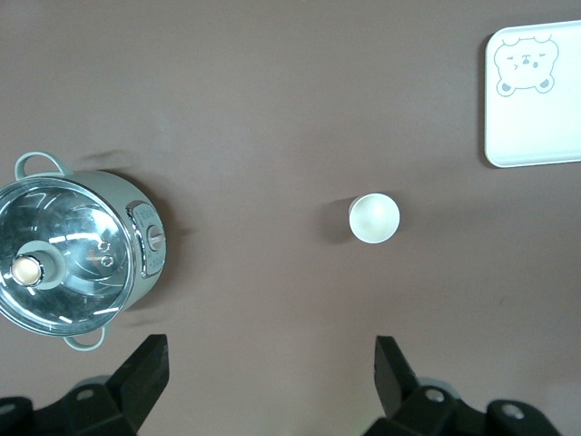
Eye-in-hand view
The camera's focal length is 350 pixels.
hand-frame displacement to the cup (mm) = 136 to the right, 41 up, 389 forward
